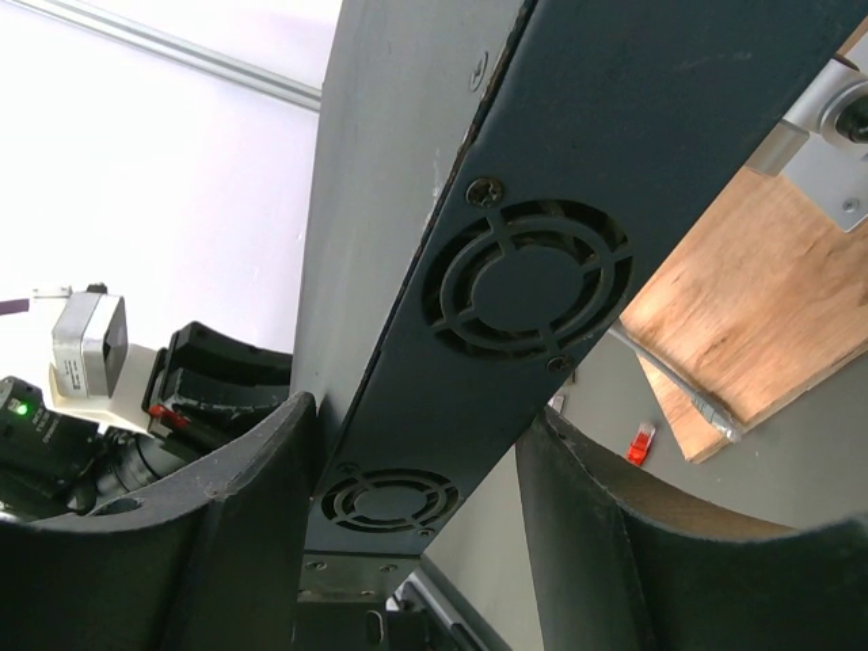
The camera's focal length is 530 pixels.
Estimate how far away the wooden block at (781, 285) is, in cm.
34.1
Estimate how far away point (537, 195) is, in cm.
7.8
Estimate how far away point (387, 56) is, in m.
0.146
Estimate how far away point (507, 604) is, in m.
0.566
